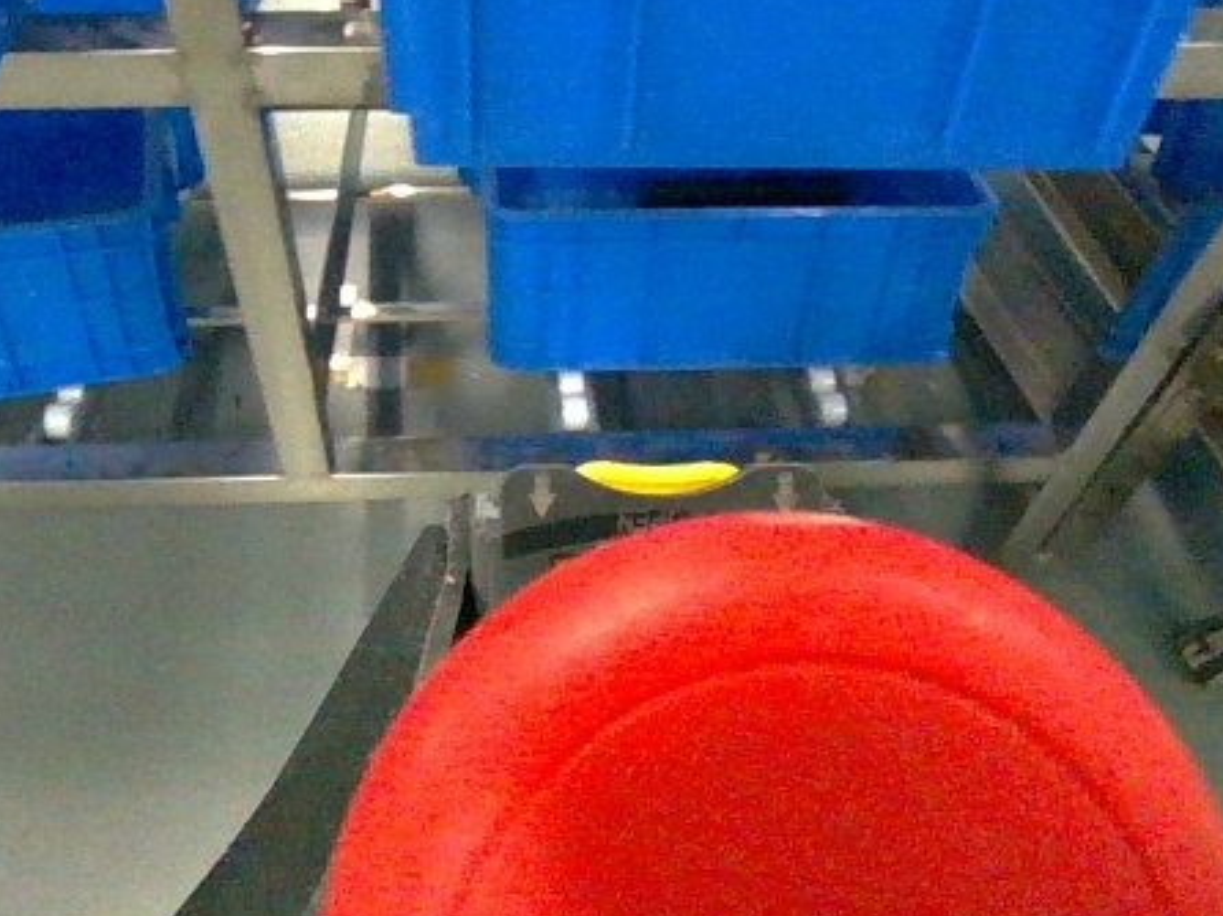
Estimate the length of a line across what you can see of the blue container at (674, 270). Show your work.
True span ≈ 40.5 cm
Opposite edges: (489, 270), (963, 270)
Apparent span = 963 - 489 = 474 px
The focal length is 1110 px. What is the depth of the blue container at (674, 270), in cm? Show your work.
Distance from the camera = focal length · true span / apparent span = 1110 · 40.5 / 474 = 94.8 cm
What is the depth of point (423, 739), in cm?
6.5
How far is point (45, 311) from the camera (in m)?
0.921
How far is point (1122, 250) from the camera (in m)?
1.048
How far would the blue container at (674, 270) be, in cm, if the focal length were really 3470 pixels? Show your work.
Distance from the camera = focal length · true span / apparent span = 3470 · 40.5 / 474 = 296.5 cm
